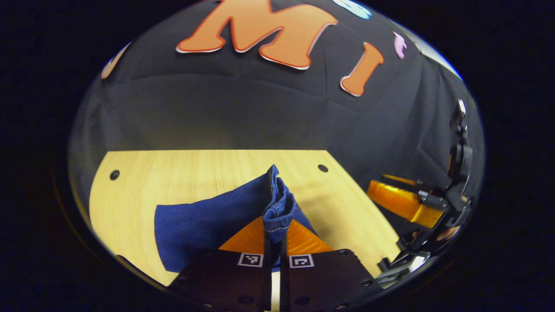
| the light wooden table at (182, 173) or the surface at (178, 212) farther away | The light wooden table at (182, 173). |
| the surface at (246, 114) camera range | 397 millimeters. |
| range to the surface at (321, 204) | 419 millimeters. |
| sensor-to-surface at (303, 183) distance | 478 millimeters. |
| distance between the surface at (246, 114) and the light wooden table at (182, 173) | 293 millimeters. |
